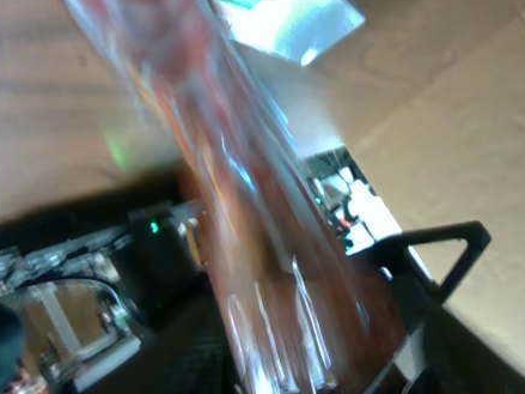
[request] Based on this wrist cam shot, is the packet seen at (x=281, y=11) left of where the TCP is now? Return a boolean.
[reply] True
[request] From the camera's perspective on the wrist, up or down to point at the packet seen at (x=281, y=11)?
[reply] Up.
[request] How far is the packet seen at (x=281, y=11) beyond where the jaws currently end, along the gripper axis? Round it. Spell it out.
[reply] Five inches.
